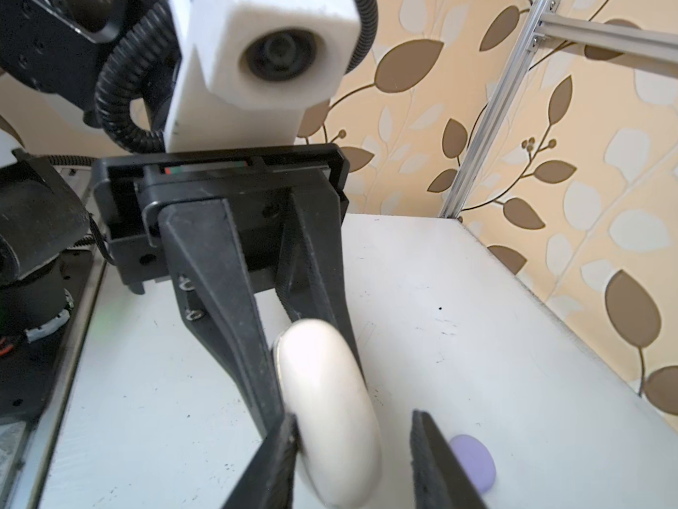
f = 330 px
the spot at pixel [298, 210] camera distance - 129 millimetres.
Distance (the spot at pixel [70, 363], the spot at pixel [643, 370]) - 757 millimetres.
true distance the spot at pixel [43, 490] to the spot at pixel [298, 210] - 288 millimetres.
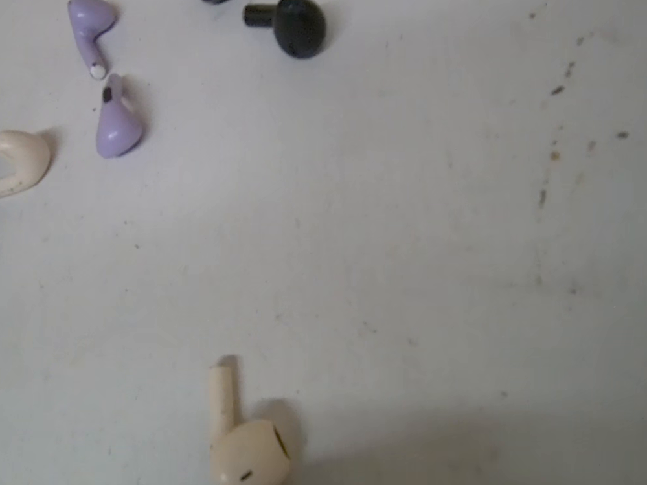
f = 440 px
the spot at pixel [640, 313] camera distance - 97 millimetres.
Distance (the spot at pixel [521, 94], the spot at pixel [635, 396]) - 66 millimetres.
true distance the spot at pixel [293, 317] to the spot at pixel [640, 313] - 68 millimetres.
